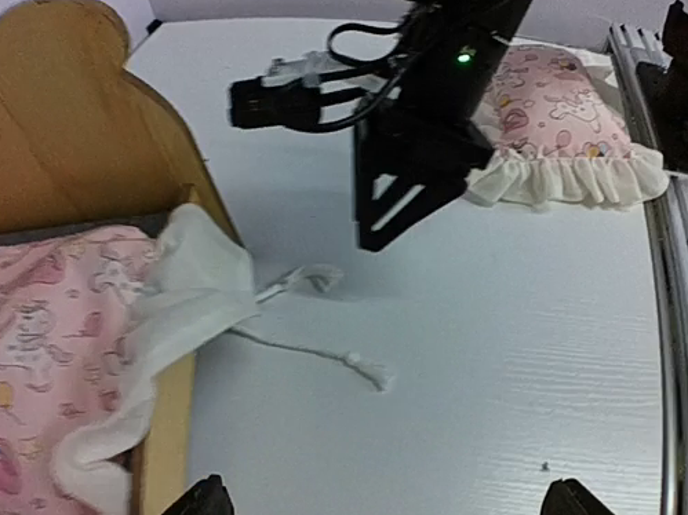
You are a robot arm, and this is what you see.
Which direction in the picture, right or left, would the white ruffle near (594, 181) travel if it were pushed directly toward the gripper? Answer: Left.
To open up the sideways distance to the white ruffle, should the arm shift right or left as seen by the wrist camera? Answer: Left.
